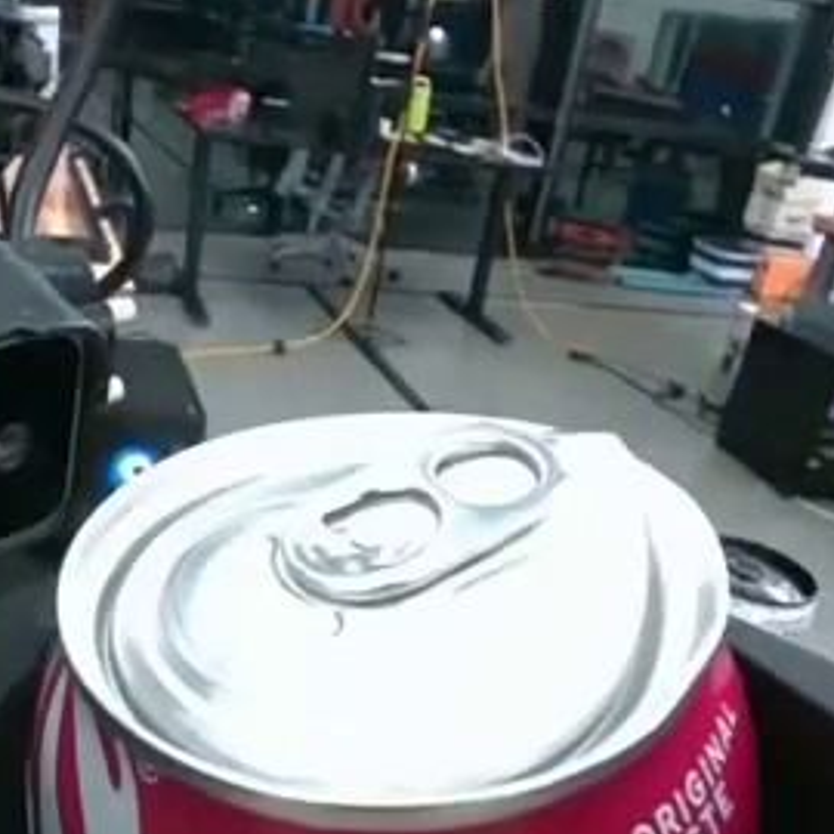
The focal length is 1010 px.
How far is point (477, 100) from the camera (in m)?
4.288
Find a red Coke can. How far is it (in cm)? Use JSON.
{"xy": [400, 779], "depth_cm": 7.1}
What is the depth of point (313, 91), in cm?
398.2
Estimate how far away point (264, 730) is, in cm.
7.4
